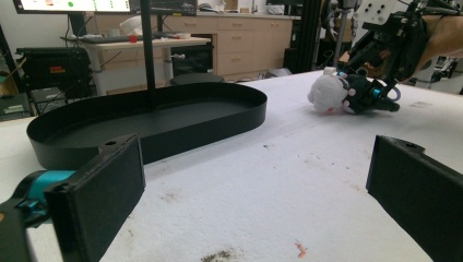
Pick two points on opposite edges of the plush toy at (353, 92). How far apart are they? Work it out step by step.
True size ≈ 5.9 cm
Endpoints: (353, 74), (353, 112)
Size in the image = 112 - 74 = 38 px
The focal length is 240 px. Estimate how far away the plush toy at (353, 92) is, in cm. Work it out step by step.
Depth = focal length × true size / size in the image = 240 × 5.9 / 38 = 37.3 cm
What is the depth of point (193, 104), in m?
0.396
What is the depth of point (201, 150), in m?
0.265
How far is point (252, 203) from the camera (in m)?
0.191
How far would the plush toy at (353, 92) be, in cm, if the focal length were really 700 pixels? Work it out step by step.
Depth = focal length × true size / size in the image = 700 × 5.9 / 38 = 108.7 cm
